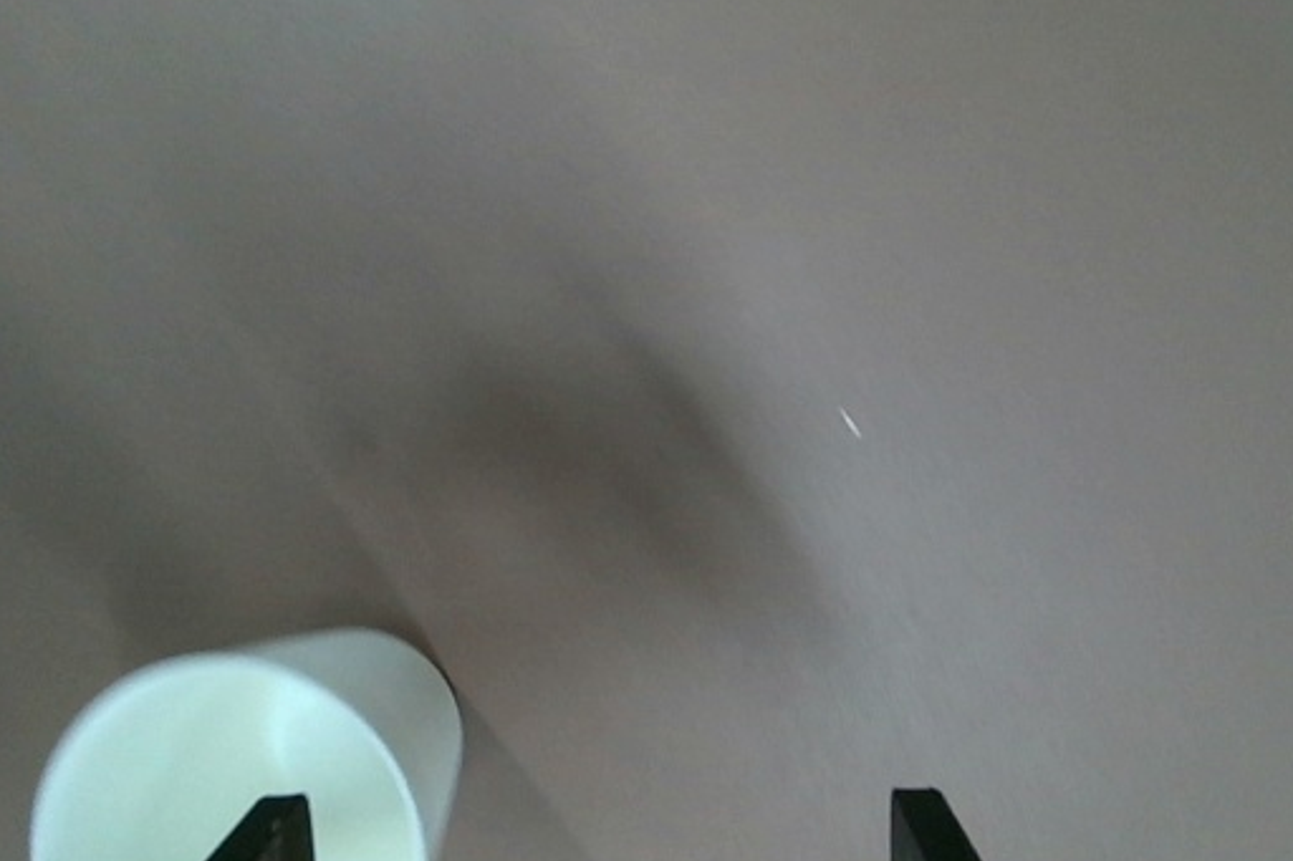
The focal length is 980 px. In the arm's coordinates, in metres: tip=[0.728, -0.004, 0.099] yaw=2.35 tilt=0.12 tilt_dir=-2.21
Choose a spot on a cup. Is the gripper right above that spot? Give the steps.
Cup: at (122, 791)
Where the gripper would land: (628, 671)
Gap right in the image ≈ -0.102 m
Gap up in the image ≈ -0.011 m
Image right, in the arm's axes = (cos(yaw), sin(yaw)) = (cos(2.35), sin(2.35)) = (-0.703, 0.711)
Image up, in the arm's axes = (-sin(yaw), cos(yaw)) = (-0.711, -0.703)
Move = gap right * image right + gap up * image up = -0.102 * (-0.703, 0.711) + (-0.011) * (-0.711, -0.703) = (0.080, -0.065) m
New position = tip + move = (0.728, -0.004) + (0.080, -0.065) = (0.808, -0.069) m
Distance to move = sqrt(0.080^2 + (-0.065)^2) = 0.103 m
Lined up (within 0.02 m)? 0.103 >= 0.02, so no
